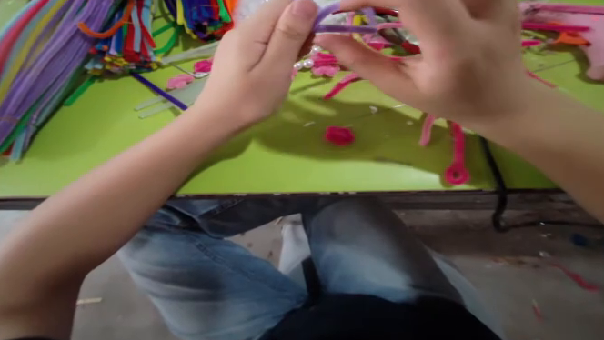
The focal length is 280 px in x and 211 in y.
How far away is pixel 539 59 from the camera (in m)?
0.28

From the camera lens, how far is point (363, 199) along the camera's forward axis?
510 mm

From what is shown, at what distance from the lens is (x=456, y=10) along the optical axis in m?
0.10

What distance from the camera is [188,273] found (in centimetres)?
44.1

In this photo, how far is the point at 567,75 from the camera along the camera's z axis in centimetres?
27.2

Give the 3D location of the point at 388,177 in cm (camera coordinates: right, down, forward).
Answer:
(6.8, 0.6, 24.6)

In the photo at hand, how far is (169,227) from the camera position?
1.442ft

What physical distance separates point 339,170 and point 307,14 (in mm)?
159

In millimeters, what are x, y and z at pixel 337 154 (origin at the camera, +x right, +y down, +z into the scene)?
(29, -19, 252)

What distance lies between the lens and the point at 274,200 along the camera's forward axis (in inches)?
18.48

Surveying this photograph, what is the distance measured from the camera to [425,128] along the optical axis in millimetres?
251

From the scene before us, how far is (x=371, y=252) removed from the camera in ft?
1.60

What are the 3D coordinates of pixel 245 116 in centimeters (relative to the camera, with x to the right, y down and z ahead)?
(-3.6, -4.5, 17.5)

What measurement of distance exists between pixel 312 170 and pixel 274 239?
84.3 centimetres

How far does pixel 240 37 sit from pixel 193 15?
0.17 meters
